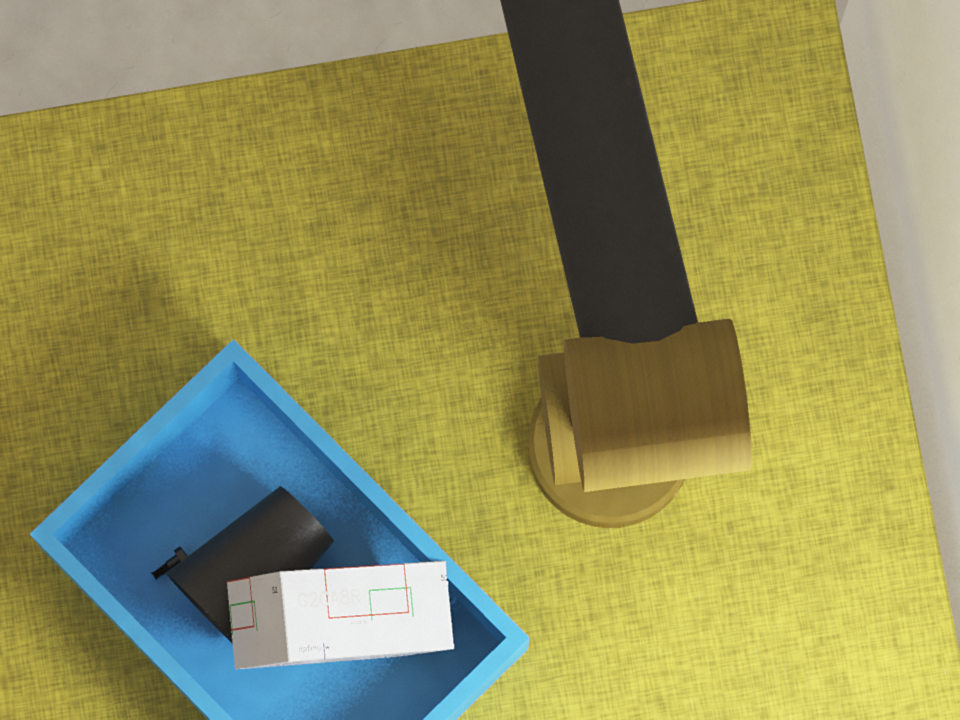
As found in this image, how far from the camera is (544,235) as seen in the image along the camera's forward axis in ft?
10.12

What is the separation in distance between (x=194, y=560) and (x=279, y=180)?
30.3 centimetres

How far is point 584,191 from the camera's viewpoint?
2470mm

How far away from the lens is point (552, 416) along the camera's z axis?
285.2 cm

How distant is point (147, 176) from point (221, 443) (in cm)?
20.7

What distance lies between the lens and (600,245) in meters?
2.46

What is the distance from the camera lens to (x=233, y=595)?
2948 millimetres

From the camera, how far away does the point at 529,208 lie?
308.9 centimetres

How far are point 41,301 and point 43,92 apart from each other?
2.637ft

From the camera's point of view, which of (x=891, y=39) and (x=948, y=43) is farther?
(x=891, y=39)

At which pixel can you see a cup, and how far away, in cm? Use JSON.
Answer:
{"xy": [250, 553], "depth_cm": 296.7}

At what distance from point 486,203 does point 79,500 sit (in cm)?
37.8

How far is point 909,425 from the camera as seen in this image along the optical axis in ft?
10.04

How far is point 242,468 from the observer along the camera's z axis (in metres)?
3.05

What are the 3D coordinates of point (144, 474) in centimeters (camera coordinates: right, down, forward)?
(-24.4, 8.3, 305.1)

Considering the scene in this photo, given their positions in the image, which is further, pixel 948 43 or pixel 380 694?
pixel 380 694

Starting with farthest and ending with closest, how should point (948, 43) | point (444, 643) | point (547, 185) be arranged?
1. point (444, 643)
2. point (948, 43)
3. point (547, 185)

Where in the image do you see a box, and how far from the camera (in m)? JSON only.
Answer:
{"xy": [339, 614], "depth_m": 2.913}

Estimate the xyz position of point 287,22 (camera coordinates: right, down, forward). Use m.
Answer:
(-0.177, -0.310, 3.863)
